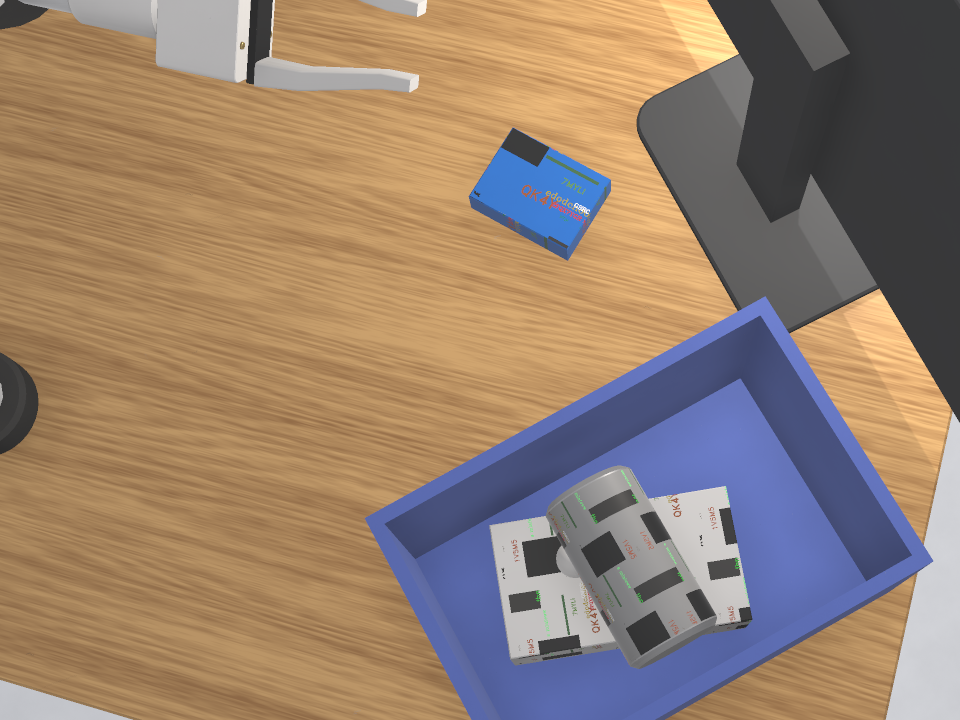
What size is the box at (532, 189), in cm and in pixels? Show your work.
True span ≈ 9.2 cm
Edge pixels: (489, 165), (591, 221)
Span in pixels = √((591 - 489)² + (221 - 165)²) = 116 px
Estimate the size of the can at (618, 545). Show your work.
True span ≈ 12.3 cm
Edge pixels: (582, 481), (677, 648)
Span in pixels = √((677 - 582)² + (648 - 481)²) = 192 px
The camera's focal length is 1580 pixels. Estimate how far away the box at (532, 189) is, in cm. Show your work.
Distance = focal length × true span / span in pixels = 1580 × 9.2 / 116 = 125.3 cm
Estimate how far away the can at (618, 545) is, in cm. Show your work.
Distance = focal length × true span / span in pixels = 1580 × 12.3 / 192 = 101.2 cm
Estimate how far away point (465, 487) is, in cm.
104.8
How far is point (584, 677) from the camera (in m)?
1.149
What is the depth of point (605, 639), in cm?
109.4
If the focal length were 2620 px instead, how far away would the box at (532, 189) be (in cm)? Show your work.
Distance = focal length × true span / span in pixels = 2620 × 9.2 / 116 = 207.8 cm
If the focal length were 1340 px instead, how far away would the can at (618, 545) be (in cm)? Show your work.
Distance = focal length × true span / span in pixels = 1340 × 12.3 / 192 = 85.8 cm
